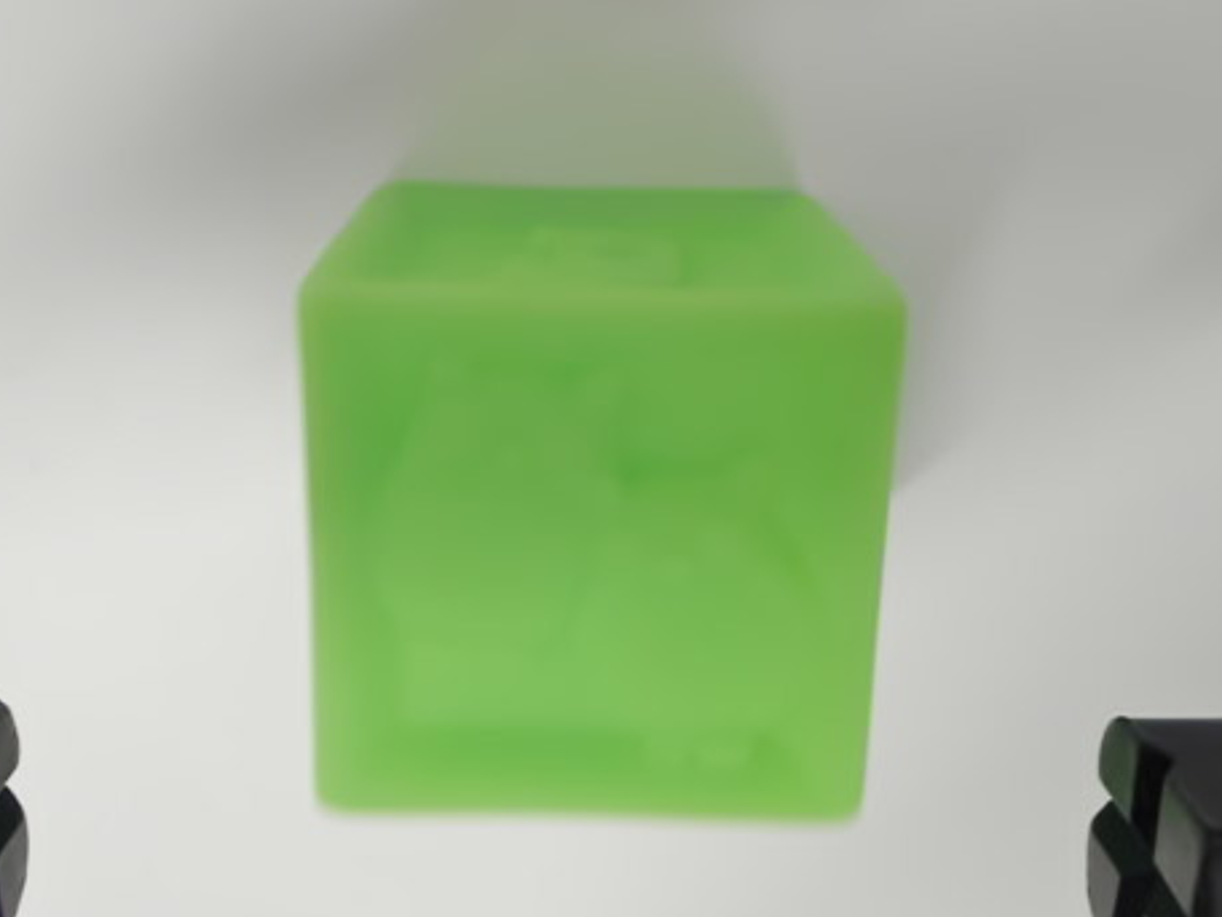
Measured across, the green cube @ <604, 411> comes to 5 centimeters.
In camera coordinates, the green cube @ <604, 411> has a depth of 13 centimeters.
